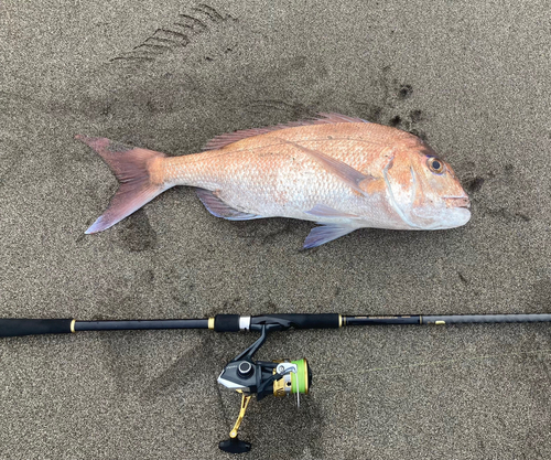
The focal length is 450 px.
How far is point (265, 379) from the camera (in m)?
0.564
